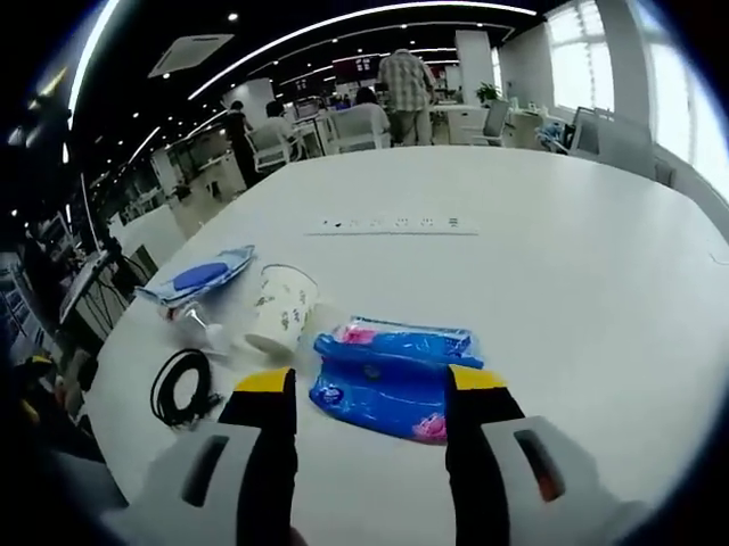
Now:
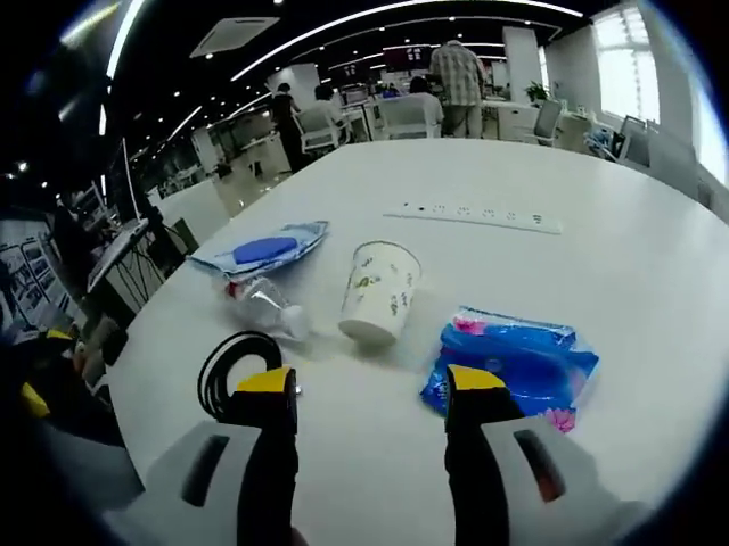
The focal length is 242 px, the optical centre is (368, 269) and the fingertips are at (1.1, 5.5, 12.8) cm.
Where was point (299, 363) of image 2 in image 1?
[227, 374]
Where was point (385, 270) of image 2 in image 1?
[279, 290]
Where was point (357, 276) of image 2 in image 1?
[257, 297]
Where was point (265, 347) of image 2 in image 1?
[200, 362]
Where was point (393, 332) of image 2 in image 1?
[286, 344]
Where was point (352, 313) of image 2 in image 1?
[251, 328]
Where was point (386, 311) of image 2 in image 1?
[278, 326]
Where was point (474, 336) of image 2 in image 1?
[350, 344]
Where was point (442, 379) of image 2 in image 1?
[328, 383]
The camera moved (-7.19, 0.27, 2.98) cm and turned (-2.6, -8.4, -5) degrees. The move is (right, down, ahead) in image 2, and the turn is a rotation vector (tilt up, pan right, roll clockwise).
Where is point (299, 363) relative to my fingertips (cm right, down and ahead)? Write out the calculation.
Same point in image 1: (227, 374)
Lens distortion: too large to triangulate
Estimated depth ≈ 21.9 cm
Right of the camera ≈ -6.8 cm
Down from the camera ≈ 9.3 cm
From the fingertips = (right, down, depth) − fingertips = (-6.8, 9.3, 21.9) − (1.1, 5.5, 12.8) = (-7.9, 3.8, 9.1) cm
Would closing now pinch that exact spot? no
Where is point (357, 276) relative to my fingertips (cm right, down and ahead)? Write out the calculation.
Same point in image 1: (257, 297)
Lens distortion: too large to triangulate
Estimated depth ≈ 21.6 cm
Right of the camera = (x − centre x) × depth ÷ focal length = (357 − 368) × 21.6 ÷ 242 = -1.0 cm
Down from the camera = (y − centre y) × depth ÷ focal length = (276 − 269) × 21.6 ÷ 242 = 0.6 cm
From the fingertips = (right, down, depth) − fingertips = (-1.0, 0.6, 21.6) − (1.1, 5.5, 12.8) = (-2.1, -4.9, 8.8) cm
Would closing now pinch that exact spot? no
